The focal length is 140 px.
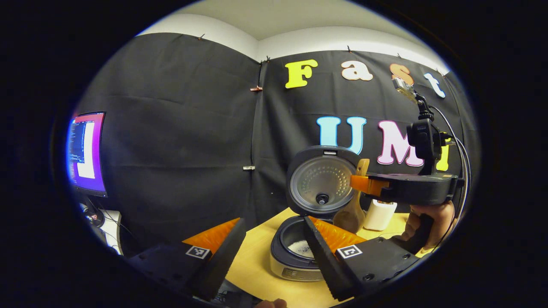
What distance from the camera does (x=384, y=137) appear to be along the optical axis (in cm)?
63.3

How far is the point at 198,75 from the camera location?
611 millimetres

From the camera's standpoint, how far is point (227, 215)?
0.848 meters

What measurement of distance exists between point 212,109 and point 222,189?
1.926ft

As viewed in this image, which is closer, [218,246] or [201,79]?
[218,246]

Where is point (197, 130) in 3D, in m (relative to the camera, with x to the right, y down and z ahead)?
(-0.438, -0.166, 0.676)

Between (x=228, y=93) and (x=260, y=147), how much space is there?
20.74 inches

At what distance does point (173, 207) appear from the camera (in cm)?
54.1

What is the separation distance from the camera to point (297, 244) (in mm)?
360

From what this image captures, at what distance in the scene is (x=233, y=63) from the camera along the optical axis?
0.816m

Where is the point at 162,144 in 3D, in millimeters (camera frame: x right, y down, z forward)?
(-555, -64, 514)

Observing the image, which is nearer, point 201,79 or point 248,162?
point 201,79

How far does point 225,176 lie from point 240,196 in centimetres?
22.3

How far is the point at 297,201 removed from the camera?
1.342 ft

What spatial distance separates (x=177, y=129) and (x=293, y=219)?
0.714 m

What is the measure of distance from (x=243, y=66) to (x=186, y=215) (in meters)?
1.319

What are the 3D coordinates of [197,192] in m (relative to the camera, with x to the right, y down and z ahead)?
(-0.447, 0.240, 0.682)

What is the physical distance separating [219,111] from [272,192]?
29.74 inches

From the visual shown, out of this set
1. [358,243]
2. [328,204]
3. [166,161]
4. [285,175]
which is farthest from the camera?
[285,175]

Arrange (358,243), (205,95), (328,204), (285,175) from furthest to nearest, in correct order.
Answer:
(285,175) → (205,95) → (328,204) → (358,243)

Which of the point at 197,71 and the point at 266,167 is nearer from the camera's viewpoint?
the point at 197,71

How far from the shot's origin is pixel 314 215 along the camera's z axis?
1.273ft

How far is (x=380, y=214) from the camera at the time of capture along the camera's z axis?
1.321 ft
